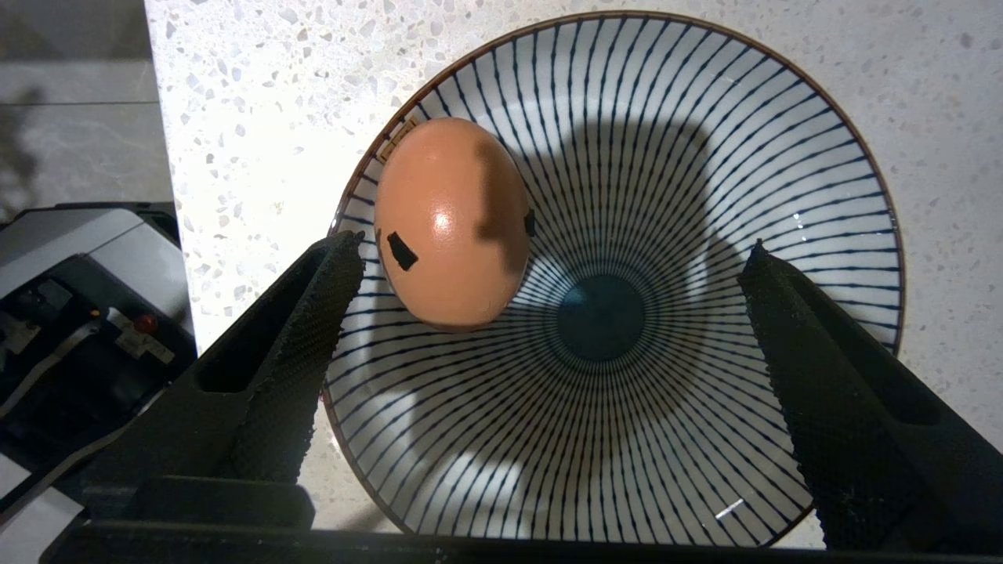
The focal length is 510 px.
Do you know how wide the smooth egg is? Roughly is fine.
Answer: approx. 4 cm
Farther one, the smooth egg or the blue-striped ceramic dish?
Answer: the blue-striped ceramic dish
